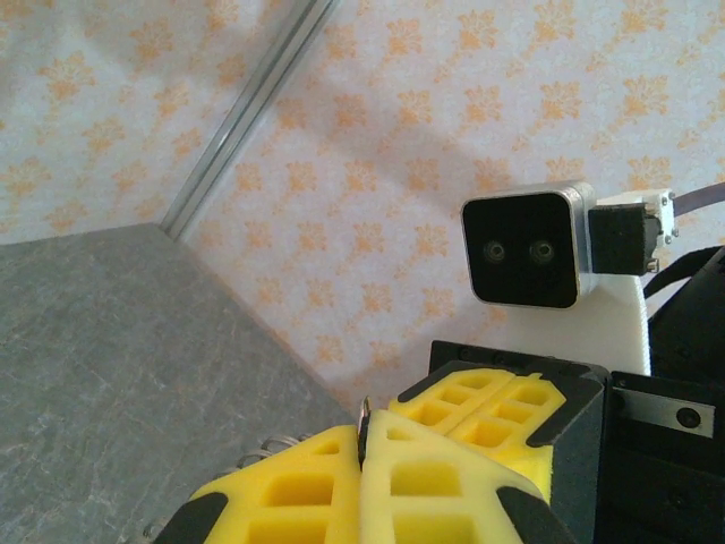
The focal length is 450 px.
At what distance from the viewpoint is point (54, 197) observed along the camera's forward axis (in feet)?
1.730

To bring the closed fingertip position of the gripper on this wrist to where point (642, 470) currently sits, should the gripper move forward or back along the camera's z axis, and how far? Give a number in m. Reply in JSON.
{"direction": "forward", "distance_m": 0.042}

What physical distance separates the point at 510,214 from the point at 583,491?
0.089 meters

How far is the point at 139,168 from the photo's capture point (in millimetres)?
613

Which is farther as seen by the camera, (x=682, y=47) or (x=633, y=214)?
(x=682, y=47)

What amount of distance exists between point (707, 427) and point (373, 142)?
57.3 cm

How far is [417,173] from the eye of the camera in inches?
25.06

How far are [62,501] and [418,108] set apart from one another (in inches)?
23.18

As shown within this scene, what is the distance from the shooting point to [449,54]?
0.590 meters

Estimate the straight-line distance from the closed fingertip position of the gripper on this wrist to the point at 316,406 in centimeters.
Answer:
59.7

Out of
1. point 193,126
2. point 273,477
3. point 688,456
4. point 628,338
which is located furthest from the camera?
point 193,126

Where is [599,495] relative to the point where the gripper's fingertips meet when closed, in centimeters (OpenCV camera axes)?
(7.7, 3.7, 4.8)

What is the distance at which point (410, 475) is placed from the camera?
0.072 metres

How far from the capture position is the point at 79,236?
60.3cm

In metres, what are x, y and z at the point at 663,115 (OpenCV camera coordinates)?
(0.368, -0.190, 0.530)

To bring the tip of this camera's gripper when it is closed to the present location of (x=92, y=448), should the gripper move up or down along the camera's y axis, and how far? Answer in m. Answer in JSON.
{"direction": "down", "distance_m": 0.129}

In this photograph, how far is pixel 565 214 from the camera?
0.146m

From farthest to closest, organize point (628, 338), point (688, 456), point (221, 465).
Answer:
point (221, 465) > point (628, 338) > point (688, 456)

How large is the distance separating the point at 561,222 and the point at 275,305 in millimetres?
648

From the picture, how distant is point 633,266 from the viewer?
144mm

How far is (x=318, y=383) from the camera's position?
0.710 m

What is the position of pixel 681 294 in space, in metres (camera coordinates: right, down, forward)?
(0.150, 0.010, 0.204)

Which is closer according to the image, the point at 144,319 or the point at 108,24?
the point at 108,24

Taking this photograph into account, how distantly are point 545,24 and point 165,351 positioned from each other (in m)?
0.624

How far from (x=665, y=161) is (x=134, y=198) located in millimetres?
714

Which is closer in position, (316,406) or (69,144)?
(69,144)

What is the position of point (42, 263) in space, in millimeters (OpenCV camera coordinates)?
(-378, -11, 530)
